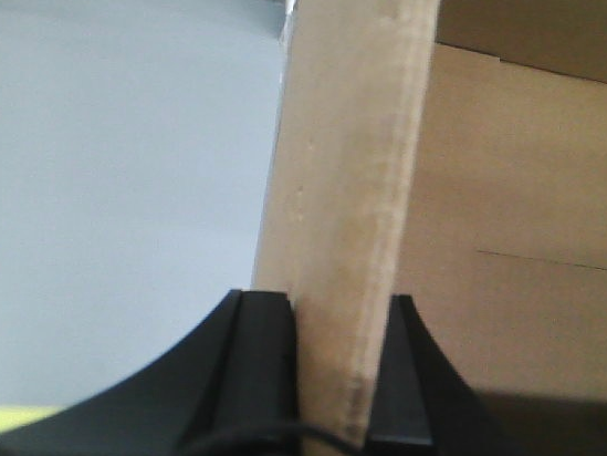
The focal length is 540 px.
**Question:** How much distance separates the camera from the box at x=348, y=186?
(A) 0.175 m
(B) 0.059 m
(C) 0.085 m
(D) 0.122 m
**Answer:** C

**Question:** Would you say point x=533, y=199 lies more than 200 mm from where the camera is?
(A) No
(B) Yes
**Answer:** B

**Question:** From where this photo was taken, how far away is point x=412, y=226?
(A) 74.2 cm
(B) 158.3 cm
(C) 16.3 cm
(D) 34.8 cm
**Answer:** D

